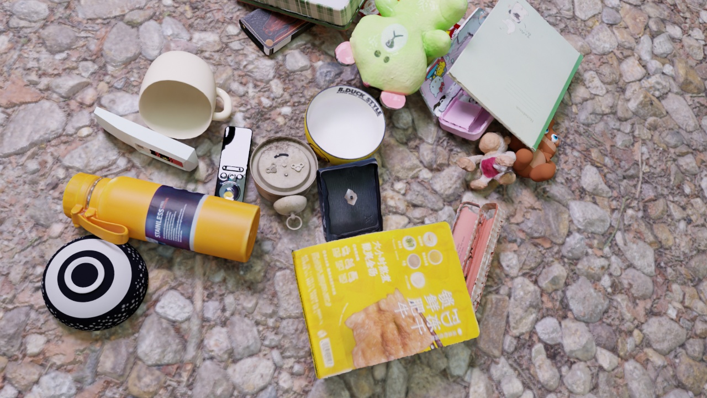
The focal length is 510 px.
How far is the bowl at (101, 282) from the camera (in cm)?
61.8
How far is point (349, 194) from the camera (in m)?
0.701
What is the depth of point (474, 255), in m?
0.716
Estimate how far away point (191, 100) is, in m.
0.652
